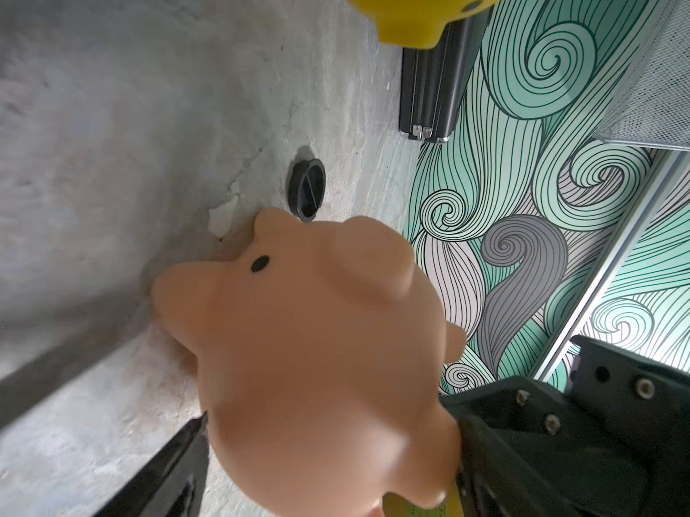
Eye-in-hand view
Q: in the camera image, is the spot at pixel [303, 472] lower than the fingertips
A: yes
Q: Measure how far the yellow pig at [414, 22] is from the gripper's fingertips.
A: 150 mm
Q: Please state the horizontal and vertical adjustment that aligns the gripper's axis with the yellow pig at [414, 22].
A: right 35 mm, then up 118 mm
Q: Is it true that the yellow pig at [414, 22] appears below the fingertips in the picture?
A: no
